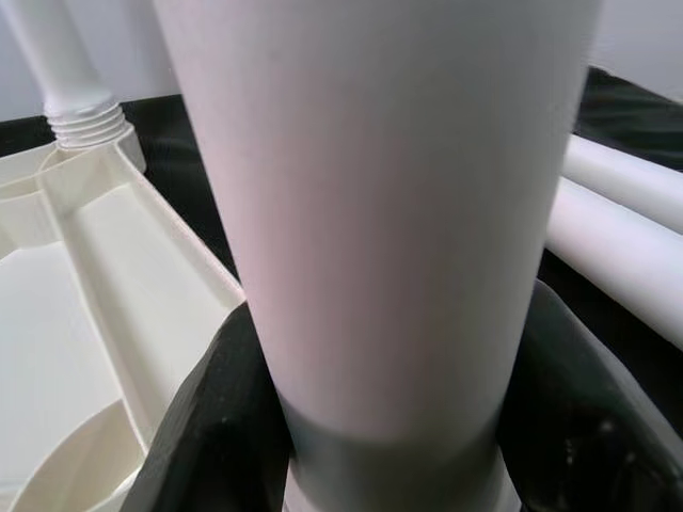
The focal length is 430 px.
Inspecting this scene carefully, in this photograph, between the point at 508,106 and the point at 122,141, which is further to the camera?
the point at 122,141

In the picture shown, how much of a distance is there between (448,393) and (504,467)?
0.03 metres

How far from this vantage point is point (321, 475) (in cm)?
6.6

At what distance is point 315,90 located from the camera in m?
0.04

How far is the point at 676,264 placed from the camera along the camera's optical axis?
165mm

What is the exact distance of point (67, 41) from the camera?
34.7 centimetres

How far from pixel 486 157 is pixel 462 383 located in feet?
0.09

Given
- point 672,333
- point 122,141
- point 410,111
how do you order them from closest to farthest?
point 410,111
point 672,333
point 122,141

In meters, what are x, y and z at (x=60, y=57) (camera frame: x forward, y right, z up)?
(0.345, -0.225, 0.156)

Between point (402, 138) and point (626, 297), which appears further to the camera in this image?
point (626, 297)

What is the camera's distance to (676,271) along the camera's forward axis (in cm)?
16.4

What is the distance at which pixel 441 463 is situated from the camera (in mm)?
61

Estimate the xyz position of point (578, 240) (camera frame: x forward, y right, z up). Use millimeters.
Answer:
(187, 103, 5)

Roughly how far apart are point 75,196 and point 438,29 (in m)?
0.33

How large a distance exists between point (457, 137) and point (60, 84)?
405 mm

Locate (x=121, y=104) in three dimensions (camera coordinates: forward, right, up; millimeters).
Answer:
(389, -199, 133)

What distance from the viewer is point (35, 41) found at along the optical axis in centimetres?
33.7

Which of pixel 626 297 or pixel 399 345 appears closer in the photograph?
pixel 399 345

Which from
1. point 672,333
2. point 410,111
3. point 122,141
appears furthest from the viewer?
point 122,141

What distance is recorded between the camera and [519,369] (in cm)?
6.0

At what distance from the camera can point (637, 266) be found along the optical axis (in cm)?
17.0

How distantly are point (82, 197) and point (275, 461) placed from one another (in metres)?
0.31
